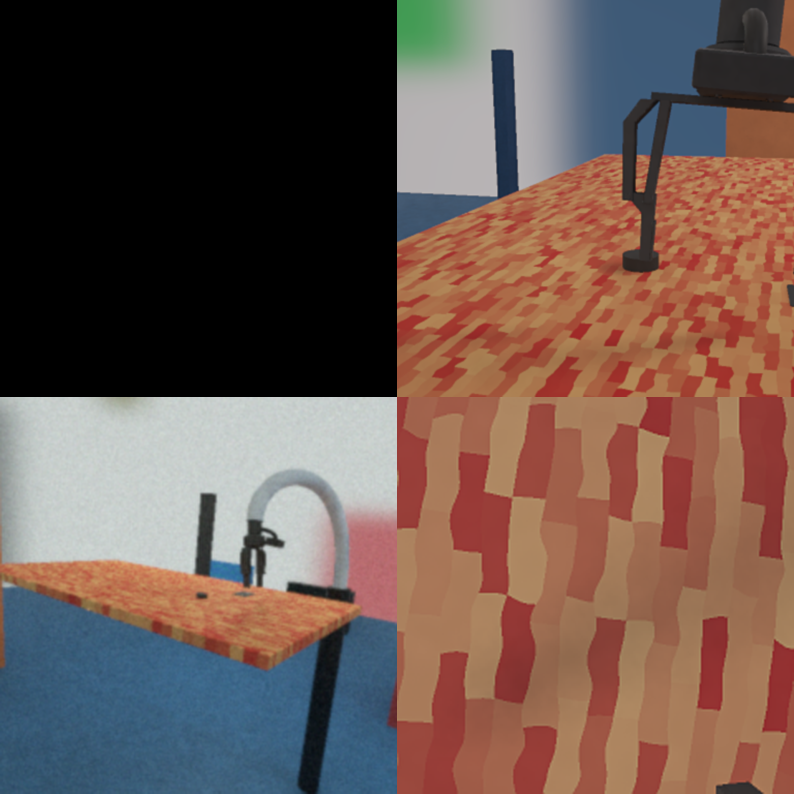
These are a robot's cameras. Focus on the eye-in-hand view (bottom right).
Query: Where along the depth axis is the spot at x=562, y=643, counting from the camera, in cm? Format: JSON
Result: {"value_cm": 17.1}
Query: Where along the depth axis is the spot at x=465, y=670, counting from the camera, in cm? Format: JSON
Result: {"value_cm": 16.3}
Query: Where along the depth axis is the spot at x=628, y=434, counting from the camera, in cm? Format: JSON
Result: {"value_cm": 18.1}
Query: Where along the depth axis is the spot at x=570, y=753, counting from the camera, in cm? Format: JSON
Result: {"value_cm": 17.0}
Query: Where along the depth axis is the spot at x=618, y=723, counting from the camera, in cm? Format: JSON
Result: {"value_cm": 17.4}
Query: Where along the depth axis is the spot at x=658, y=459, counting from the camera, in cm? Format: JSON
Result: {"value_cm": 18.3}
